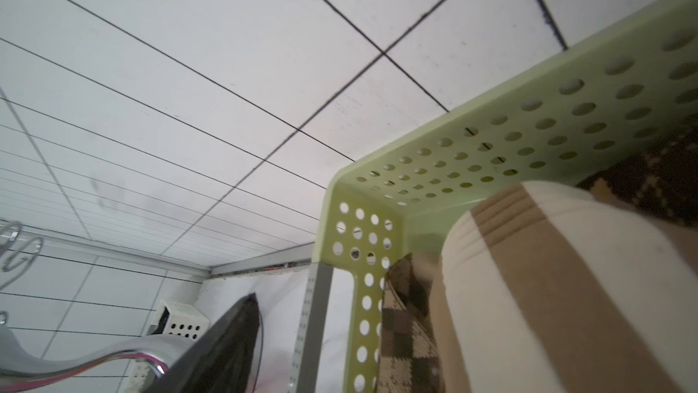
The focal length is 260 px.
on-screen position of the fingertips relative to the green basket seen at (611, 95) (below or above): Below.
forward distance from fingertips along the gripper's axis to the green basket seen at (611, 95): 4 centimetres.
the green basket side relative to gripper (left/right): Right.
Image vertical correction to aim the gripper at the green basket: Up.
